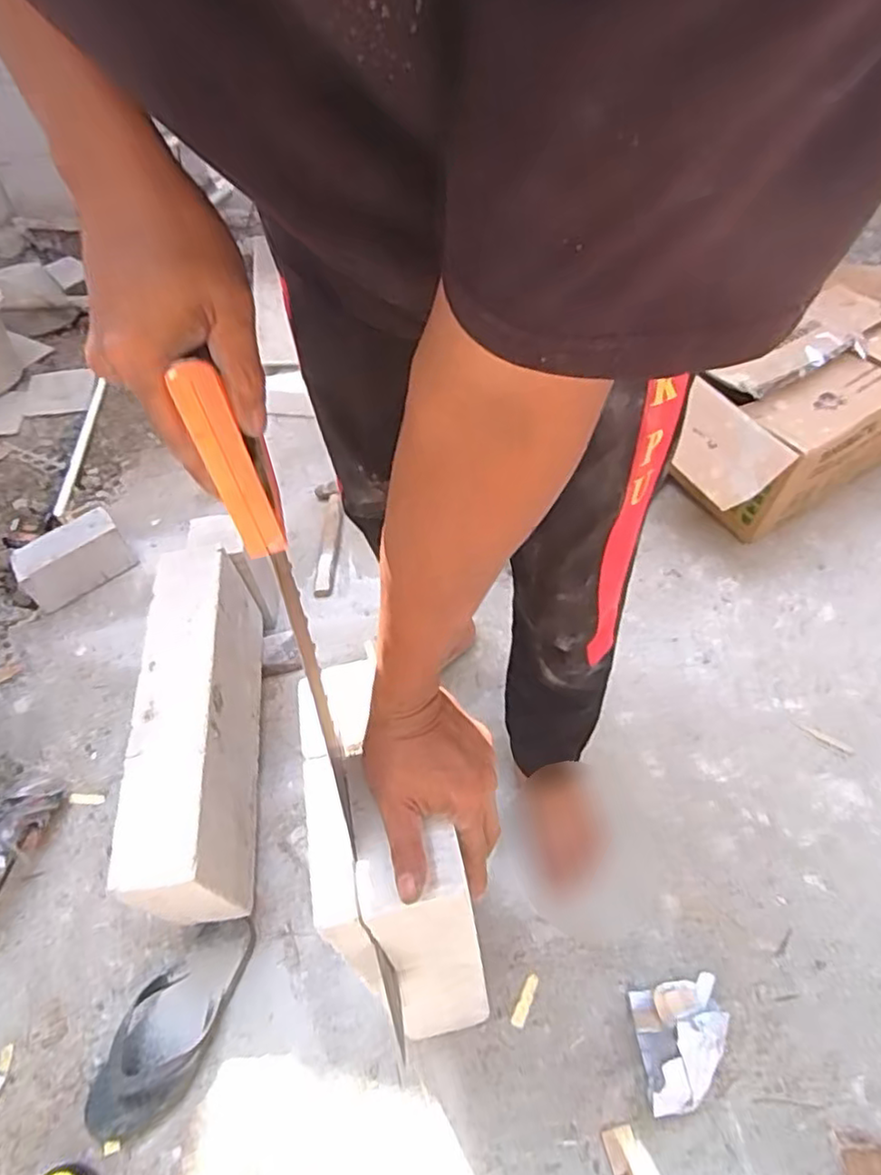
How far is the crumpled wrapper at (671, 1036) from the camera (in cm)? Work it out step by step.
Endpoints: (662, 982), (691, 1113)
True span ≈ 14.7 cm
Apparent span = √((691 - 662)² + (1113 - 982)²) = 134 px
Focal length ≈ 660 px
Distance = focal length × true span / apparent span = 660 × 14.7 / 134 = 72.4 cm
